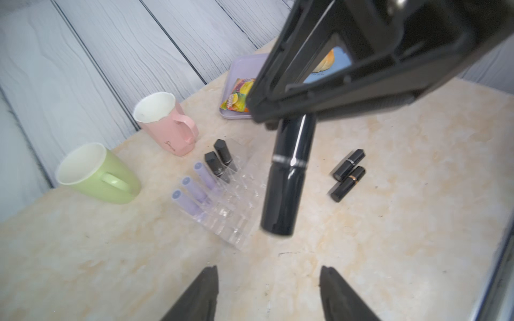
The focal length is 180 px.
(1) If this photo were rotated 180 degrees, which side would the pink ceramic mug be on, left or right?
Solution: right
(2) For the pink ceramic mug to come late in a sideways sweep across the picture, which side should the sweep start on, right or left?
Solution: right
